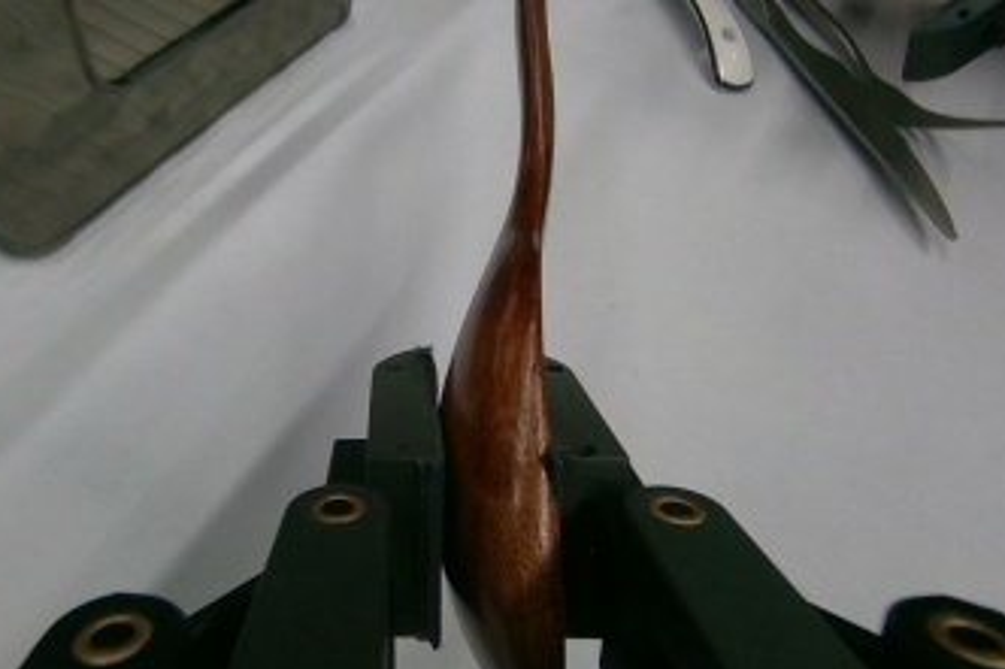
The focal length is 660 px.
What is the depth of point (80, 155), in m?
0.16
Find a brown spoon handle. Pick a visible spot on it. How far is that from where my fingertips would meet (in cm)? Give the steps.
Where the fingertips would meet: pixel (464, 406), depth ≈ 11.4 cm
Brown spoon handle: pixel (504, 516), depth ≈ 7.5 cm
Ahead = object depth - fingertip depth = 7.5 - 11.4 = -3.9 cm
Right of the fingertips ≈ 0.1 cm
Down from the fingertips ≈ 1.0 cm
Distance = √(ahead² + right² + down²) = √((-3.9)² + 0.1² + 1.0²) = 4.0 cm
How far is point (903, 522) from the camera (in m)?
0.16
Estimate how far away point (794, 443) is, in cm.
17.0
